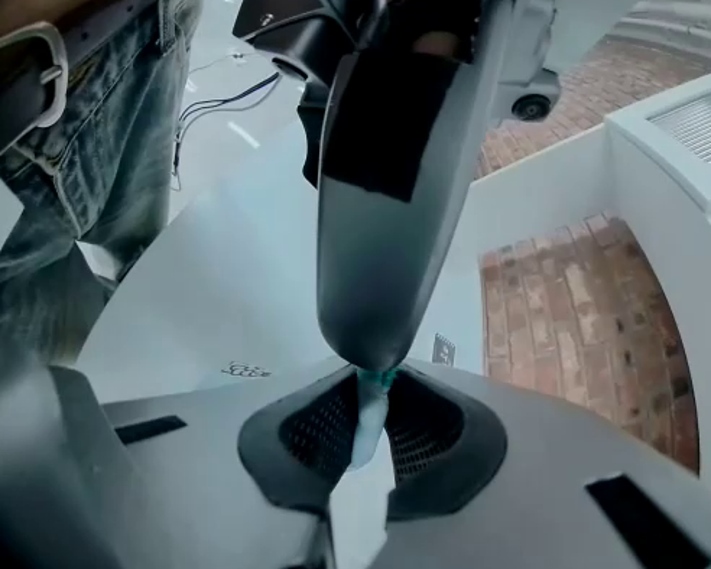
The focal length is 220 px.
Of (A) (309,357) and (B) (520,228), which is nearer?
(A) (309,357)

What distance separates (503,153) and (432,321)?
968 mm

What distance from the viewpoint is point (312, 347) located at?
0.944ft

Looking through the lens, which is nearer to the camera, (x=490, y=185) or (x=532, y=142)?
(x=490, y=185)

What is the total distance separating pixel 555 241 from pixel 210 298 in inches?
31.44

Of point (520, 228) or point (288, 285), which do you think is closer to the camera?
point (288, 285)

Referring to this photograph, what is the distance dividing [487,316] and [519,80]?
622 mm

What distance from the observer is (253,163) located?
0.903ft

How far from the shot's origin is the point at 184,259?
0.206 meters

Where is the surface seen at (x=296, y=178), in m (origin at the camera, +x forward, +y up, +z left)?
(0.323, 0.169, 0.099)

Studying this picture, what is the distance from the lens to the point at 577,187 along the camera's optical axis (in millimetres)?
319

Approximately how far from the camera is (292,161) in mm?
322

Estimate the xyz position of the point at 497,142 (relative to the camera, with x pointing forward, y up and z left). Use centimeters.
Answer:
(87.2, 76.2, -77.3)

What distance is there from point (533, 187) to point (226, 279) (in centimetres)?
61.5

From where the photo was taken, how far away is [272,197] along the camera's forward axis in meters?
0.289

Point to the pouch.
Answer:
[362,457]

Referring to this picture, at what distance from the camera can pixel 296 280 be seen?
0.964 feet

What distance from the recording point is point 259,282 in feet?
0.853
